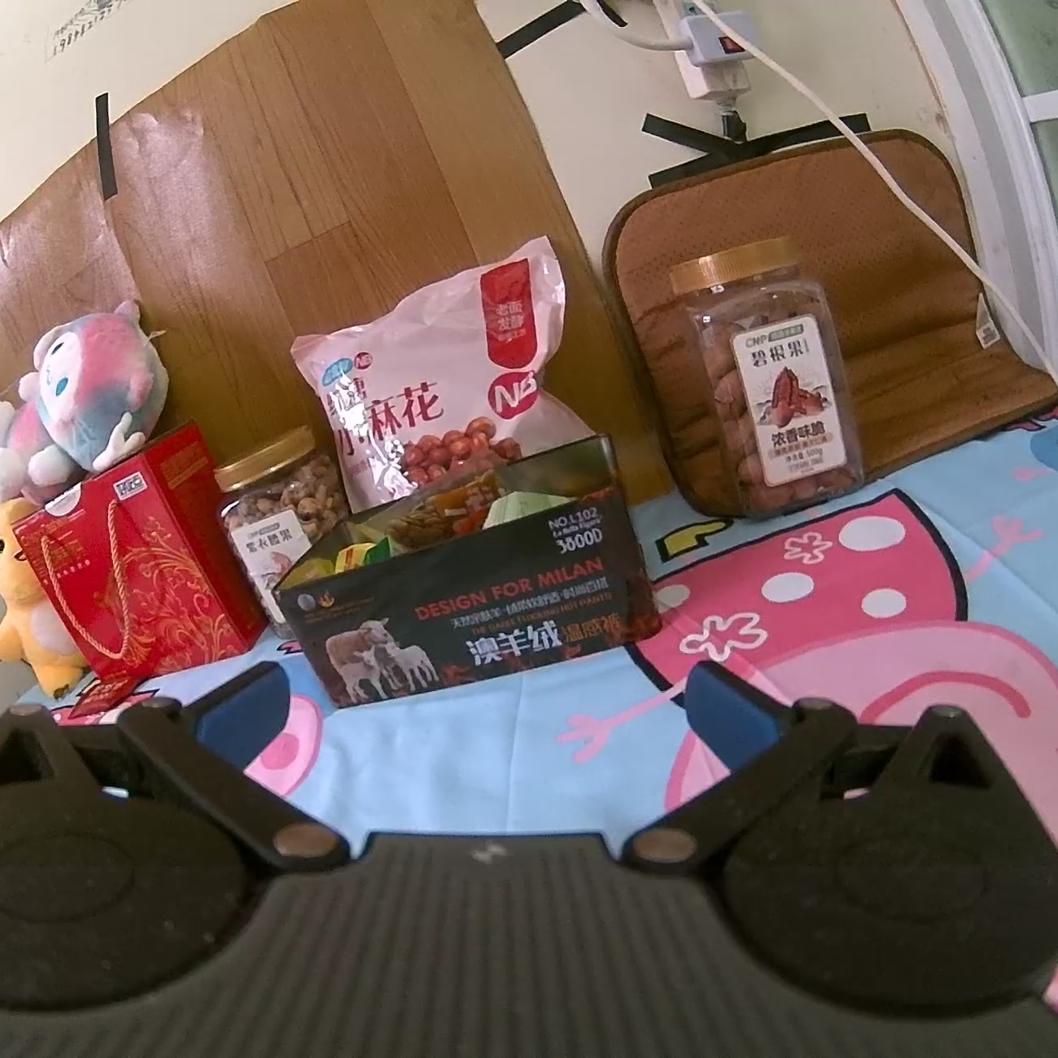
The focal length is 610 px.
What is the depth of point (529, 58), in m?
0.405
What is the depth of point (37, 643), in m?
0.527
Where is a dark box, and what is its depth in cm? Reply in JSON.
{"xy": [552, 585], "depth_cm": 30.3}
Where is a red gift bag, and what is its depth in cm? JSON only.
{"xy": [132, 560], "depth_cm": 46.7}
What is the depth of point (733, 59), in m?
0.337
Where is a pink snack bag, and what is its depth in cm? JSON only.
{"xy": [426, 387], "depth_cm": 45.2}
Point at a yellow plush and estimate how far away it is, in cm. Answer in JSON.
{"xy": [32, 633], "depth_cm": 52.3}
